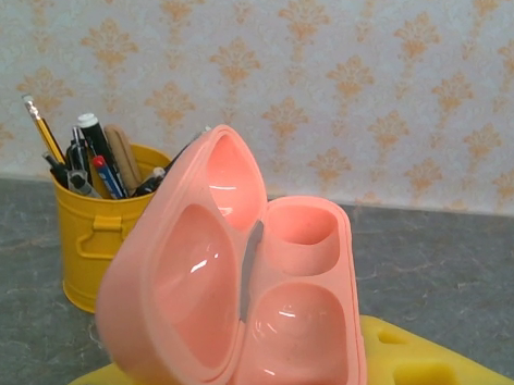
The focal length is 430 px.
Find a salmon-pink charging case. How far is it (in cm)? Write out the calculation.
Location: (227, 295)
Opposite edges: (136, 224), (366, 373)
Size in the image = √((366 - 136)² + (373 - 224)²) = 274 px
Physical size ≈ 4.0 cm
Distance from the camera = focal length × physical size / size in the image = 430 × 4.0 / 274 = 6.3 cm
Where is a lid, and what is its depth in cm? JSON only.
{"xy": [171, 303], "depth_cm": 6.0}
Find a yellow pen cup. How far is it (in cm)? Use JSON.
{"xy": [94, 224], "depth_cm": 30.2}
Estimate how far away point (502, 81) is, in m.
0.564
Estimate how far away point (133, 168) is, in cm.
36.9
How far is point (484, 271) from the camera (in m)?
0.499
